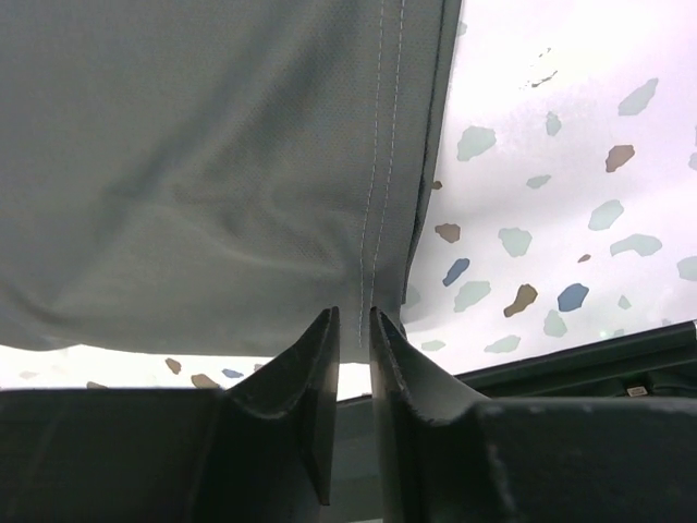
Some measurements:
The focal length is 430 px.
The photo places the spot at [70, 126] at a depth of 16.8 cm.
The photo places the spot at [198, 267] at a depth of 19.8 cm.
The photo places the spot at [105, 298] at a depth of 21.2 cm.
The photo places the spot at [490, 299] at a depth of 19.4 cm.
